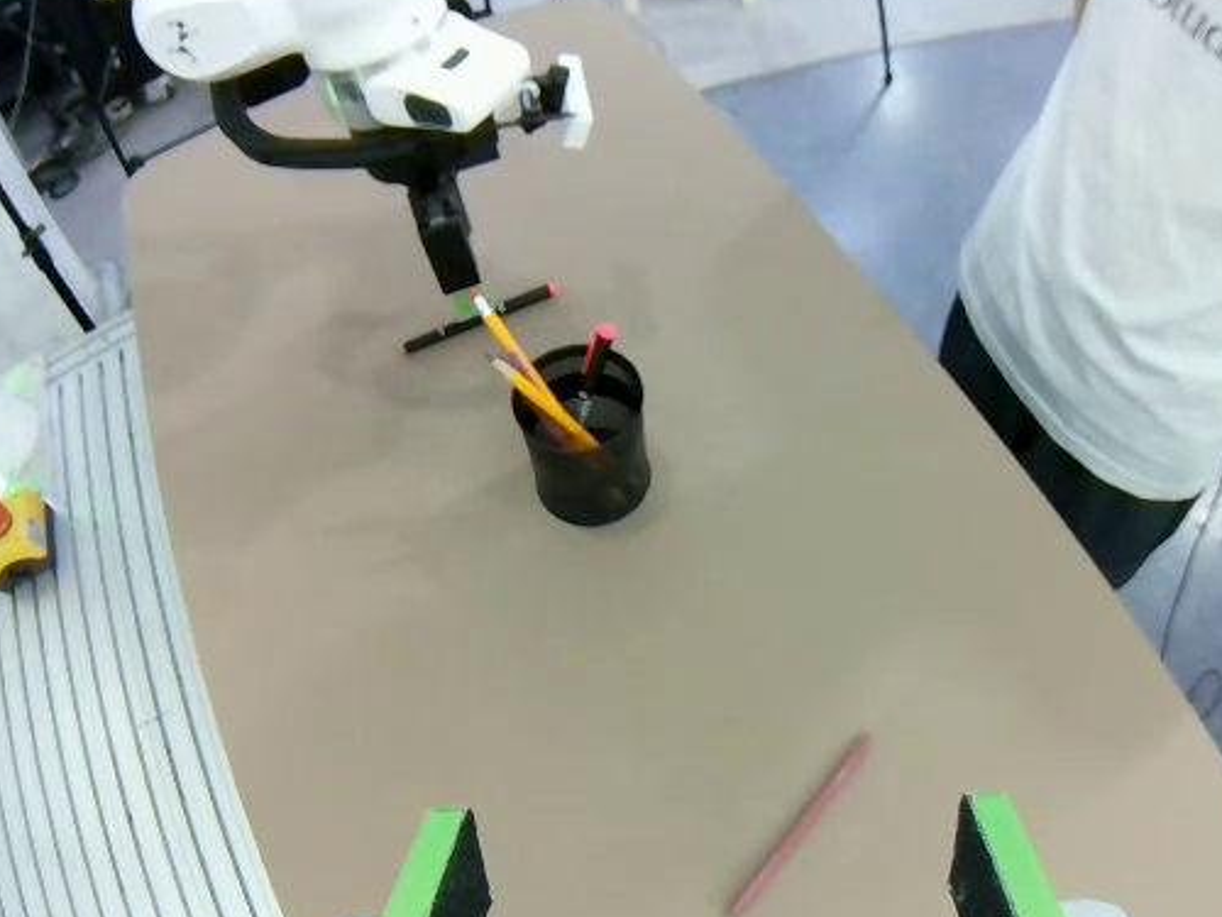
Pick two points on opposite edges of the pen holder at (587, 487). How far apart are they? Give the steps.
True span ≈ 12.0 cm
Opposite edges: (572, 345), (588, 523)
Span in pixels = √((588 − 572)² + (523 − 345)²) = 179 px
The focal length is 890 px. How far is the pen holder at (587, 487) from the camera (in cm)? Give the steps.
Distance = focal length × true span ÷ span in pixels = 890 × 12.0 ÷ 179 = 59.7 cm
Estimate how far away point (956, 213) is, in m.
2.07
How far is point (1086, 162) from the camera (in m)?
0.60
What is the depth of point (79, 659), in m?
0.70
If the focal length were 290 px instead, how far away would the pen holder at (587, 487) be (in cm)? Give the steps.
Distance = focal length × true span ÷ span in pixels = 290 × 12.0 ÷ 179 = 19.4 cm
